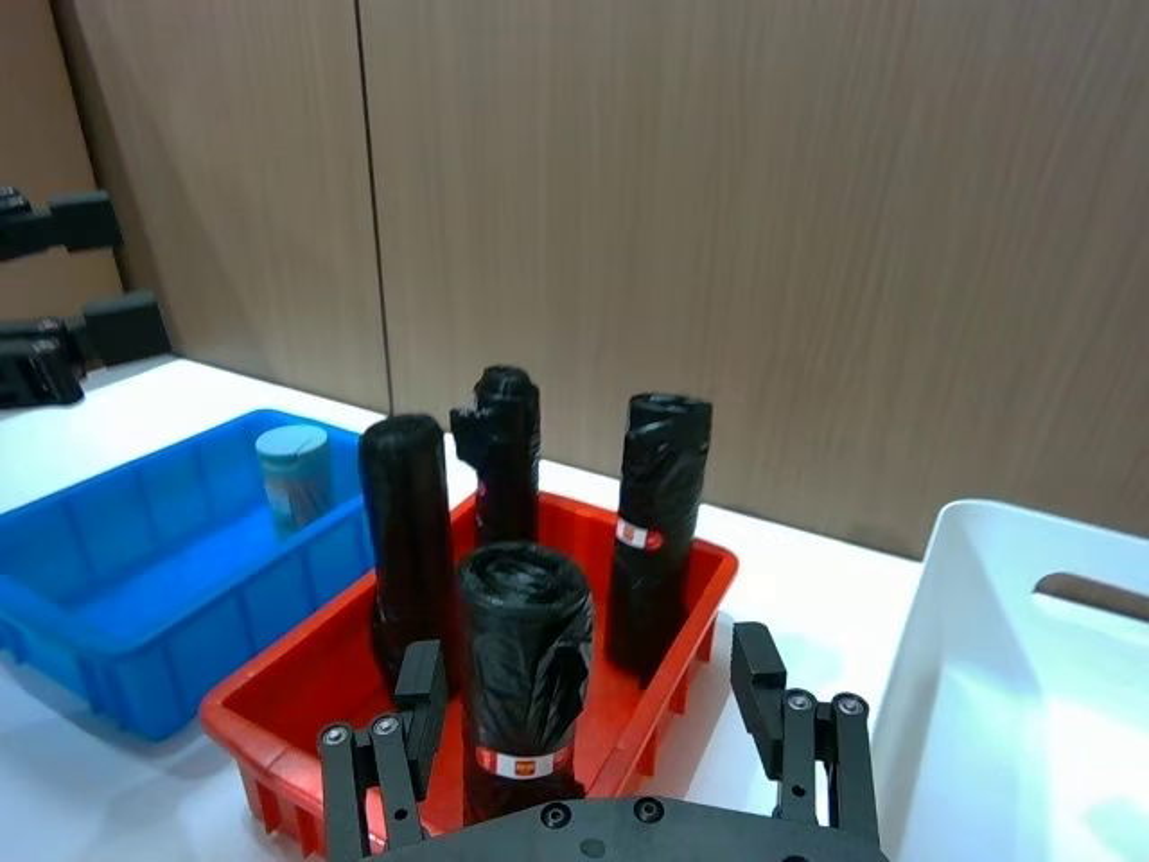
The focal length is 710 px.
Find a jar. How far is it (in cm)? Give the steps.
Location: (291, 471)
Edges: (264, 485), (330, 470)
Apparent size = √((330 - 264)² + (485 - 470)²) = 68 px
Physical size ≈ 4.6 cm
Depth = focal length × physical size / apparent size = 710 × 4.6 / 68 = 48.0 cm
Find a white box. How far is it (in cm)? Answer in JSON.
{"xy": [970, 613], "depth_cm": 41.4}
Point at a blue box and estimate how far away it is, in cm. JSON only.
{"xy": [146, 559], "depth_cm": 49.9}
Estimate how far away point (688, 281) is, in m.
0.541
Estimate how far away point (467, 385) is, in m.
0.679
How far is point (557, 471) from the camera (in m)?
0.655
